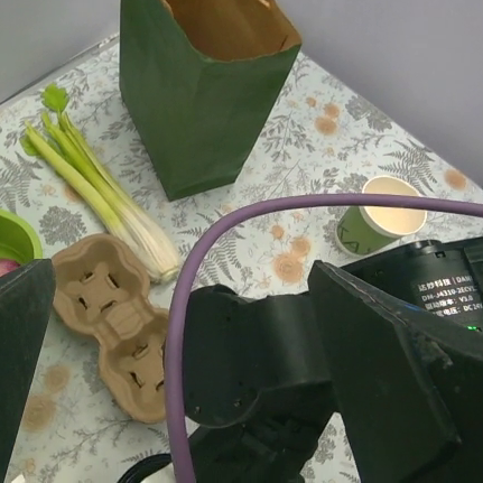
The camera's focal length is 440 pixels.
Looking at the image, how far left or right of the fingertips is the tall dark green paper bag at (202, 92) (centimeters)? 1.5 cm right, more or less.
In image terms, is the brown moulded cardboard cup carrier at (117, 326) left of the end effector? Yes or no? yes
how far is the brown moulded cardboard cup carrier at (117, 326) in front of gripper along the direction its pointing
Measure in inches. Looks like 5.1 in.
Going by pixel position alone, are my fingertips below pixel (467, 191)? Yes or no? Yes.
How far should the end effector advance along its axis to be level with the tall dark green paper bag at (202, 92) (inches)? 11.6 in or so.
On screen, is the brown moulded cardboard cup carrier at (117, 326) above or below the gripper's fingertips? The brown moulded cardboard cup carrier at (117, 326) appears below the gripper's fingertips in the 2D image.
